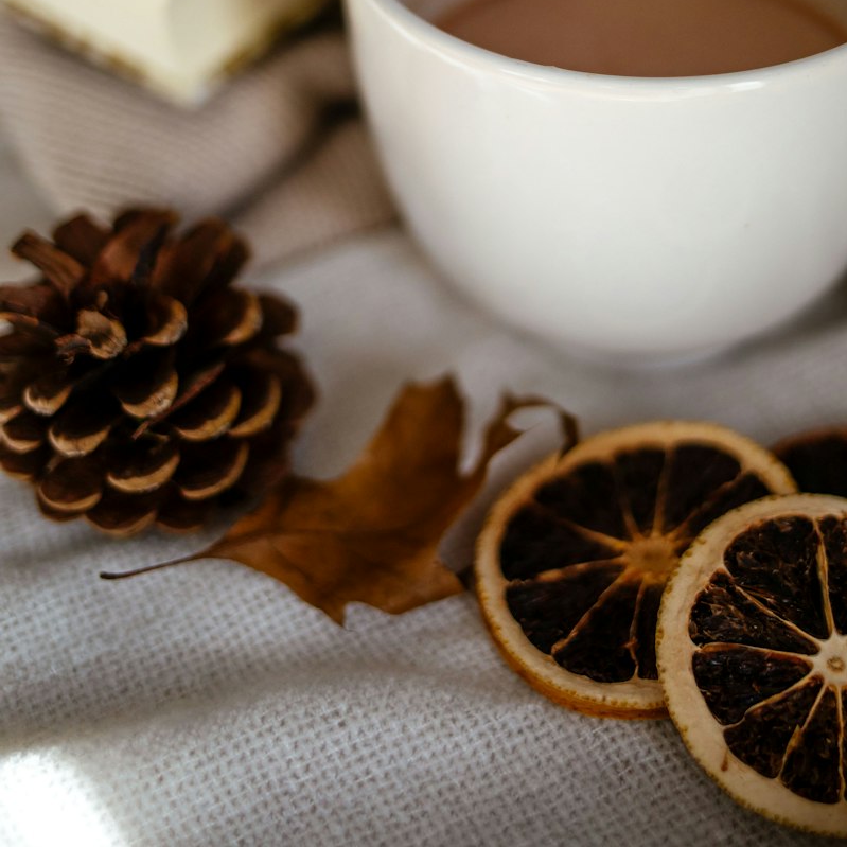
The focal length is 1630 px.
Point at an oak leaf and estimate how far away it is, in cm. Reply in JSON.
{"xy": [375, 510], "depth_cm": 29.2}
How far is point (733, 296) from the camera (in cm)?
29.0
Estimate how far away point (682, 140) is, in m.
0.26
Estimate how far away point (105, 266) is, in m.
0.29
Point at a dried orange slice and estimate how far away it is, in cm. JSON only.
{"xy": [827, 666], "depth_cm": 25.4}
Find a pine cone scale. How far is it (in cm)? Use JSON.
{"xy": [50, 261], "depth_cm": 28.5}
